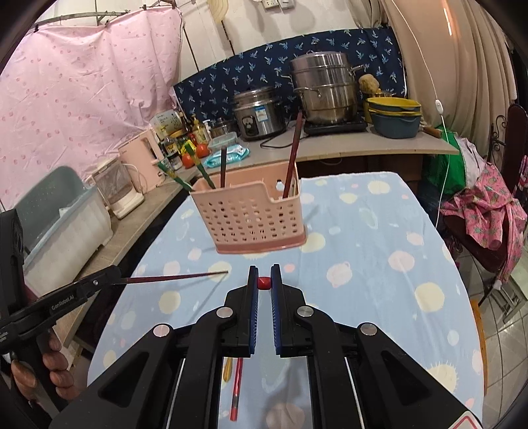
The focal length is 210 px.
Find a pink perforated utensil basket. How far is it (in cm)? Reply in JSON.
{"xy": [246, 216], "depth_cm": 35.0}
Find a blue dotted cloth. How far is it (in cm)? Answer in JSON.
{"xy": [375, 261], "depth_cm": 30.1}
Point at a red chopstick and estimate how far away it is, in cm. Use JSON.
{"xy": [296, 137], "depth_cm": 32.0}
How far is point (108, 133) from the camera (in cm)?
70.1
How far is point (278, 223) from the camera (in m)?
0.358
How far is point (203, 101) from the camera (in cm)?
116.0
